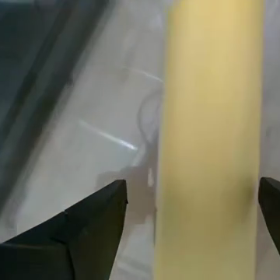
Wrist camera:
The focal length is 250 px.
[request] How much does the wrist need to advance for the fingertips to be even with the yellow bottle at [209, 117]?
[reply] 0.018 metres
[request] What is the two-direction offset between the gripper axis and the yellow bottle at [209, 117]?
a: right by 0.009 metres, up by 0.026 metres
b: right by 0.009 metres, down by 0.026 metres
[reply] a
